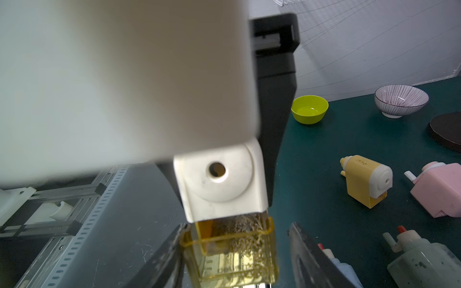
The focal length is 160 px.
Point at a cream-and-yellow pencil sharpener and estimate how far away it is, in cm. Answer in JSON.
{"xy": [368, 175], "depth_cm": 29.4}
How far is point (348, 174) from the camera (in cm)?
33.5
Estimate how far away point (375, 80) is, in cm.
55.4
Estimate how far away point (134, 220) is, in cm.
42.5
